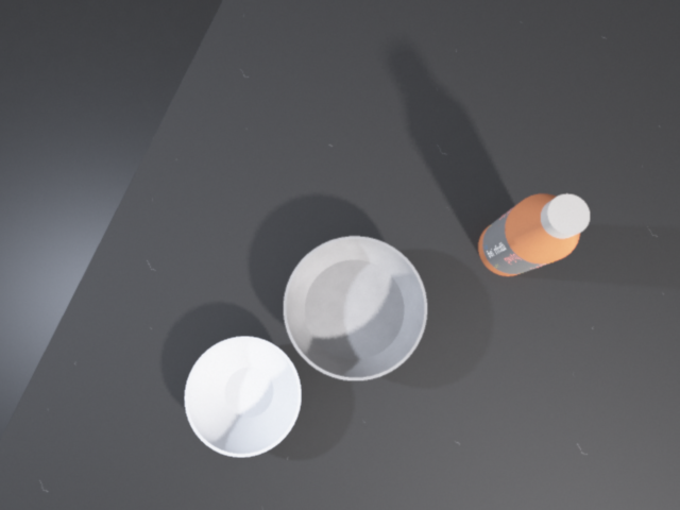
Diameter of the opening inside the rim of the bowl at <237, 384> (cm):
9.8
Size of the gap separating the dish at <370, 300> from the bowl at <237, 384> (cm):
1.3
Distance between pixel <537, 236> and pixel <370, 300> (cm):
16.5
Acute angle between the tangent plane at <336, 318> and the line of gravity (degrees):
90
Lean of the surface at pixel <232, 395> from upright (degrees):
90
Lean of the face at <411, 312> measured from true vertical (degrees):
28
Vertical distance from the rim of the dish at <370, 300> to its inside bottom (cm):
3.4
